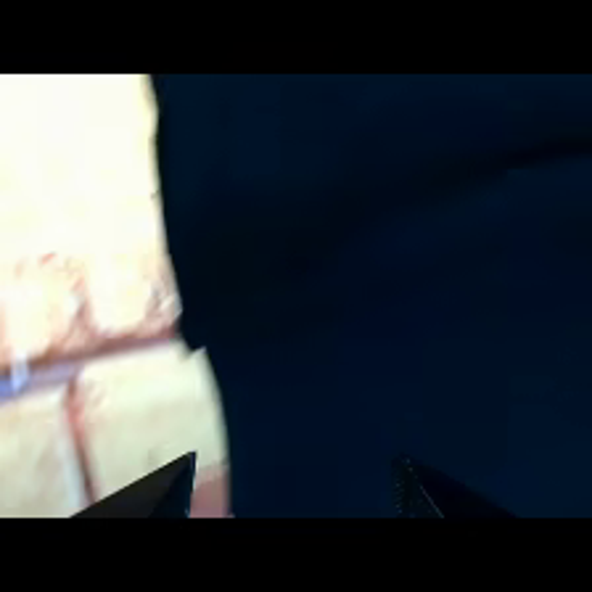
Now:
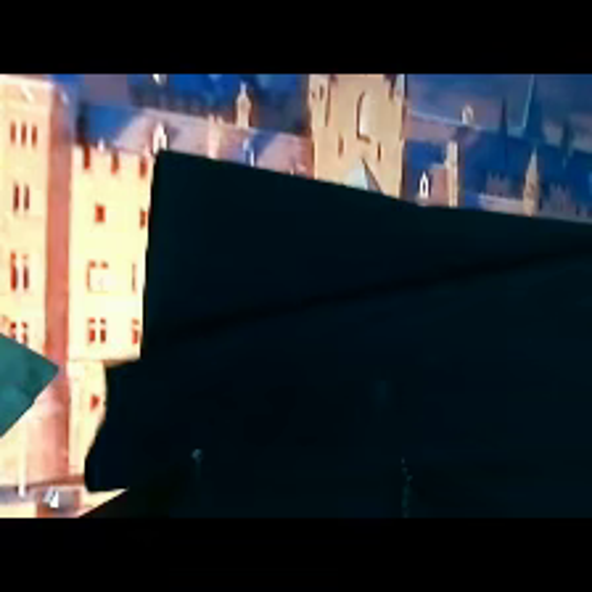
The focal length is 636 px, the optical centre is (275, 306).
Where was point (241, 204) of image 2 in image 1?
out of view
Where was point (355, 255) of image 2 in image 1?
out of view
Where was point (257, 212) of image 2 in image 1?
out of view
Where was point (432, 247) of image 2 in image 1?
out of view
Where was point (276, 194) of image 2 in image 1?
out of view
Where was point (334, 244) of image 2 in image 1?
out of view
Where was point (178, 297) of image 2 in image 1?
out of view
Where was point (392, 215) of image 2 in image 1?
out of view
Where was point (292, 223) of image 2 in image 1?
out of view
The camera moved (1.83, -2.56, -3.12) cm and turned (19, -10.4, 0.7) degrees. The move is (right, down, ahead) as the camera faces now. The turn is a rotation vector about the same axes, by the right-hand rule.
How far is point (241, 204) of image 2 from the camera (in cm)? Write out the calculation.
Same point in image 1: out of view, so can't triangulate
Depth by eye: about 27.8 cm
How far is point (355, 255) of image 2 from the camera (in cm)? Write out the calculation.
Same point in image 1: out of view, so can't triangulate
Depth by eye: about 29.7 cm
